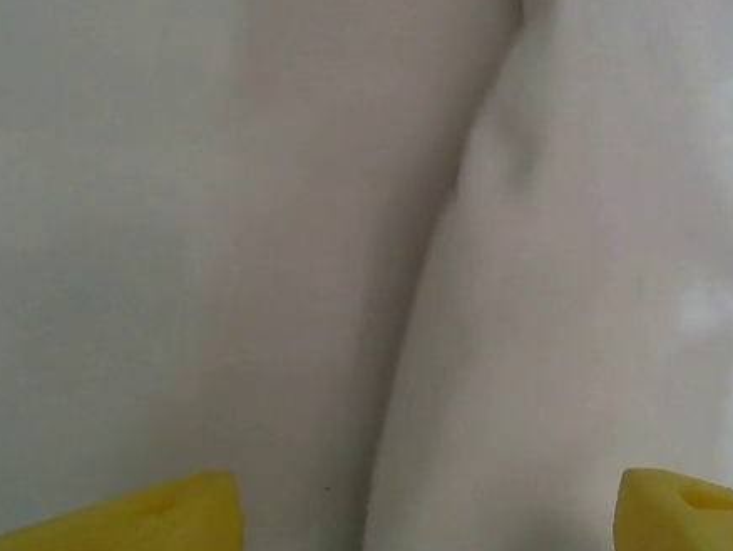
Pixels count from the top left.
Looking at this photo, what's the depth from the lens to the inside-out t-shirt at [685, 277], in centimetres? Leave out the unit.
16.2

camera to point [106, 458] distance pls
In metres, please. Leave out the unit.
0.115

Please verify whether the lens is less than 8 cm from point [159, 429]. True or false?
False.

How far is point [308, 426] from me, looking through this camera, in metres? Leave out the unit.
0.127

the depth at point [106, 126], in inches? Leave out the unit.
4.5

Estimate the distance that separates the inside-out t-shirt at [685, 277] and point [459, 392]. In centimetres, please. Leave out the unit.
7.5

